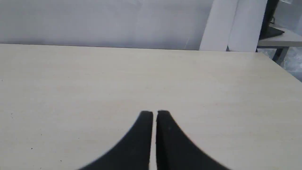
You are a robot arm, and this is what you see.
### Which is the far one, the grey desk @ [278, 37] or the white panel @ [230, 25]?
The grey desk is the more distant one.

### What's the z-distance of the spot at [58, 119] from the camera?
37.9 cm or so.

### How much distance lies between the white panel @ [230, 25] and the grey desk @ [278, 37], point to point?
I get 39.2 cm.

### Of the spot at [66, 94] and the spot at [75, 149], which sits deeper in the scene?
It would be the spot at [66, 94].

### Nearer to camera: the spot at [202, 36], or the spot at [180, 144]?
the spot at [180, 144]

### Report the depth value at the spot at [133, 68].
57.8 cm or so.

